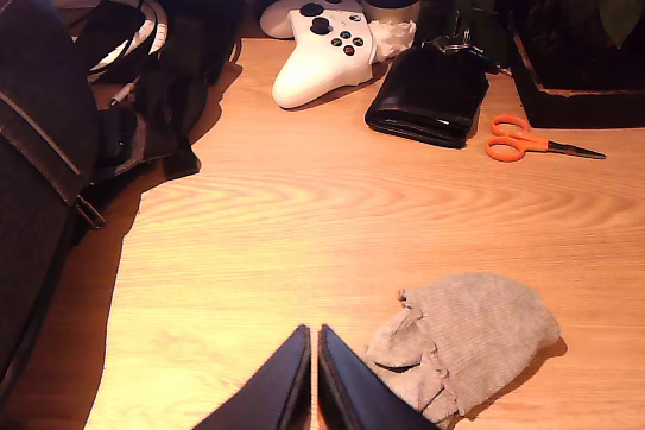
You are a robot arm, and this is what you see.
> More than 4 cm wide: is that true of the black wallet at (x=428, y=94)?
Yes
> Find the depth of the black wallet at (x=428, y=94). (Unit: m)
Somewhere near 0.47 m.
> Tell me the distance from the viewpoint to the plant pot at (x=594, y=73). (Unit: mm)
About 449 mm.
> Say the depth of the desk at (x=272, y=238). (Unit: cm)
The depth is 42 cm.
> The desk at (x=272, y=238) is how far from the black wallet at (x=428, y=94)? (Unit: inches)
Somewhere around 7 in.
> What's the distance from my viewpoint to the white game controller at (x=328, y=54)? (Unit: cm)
The depth is 50 cm.
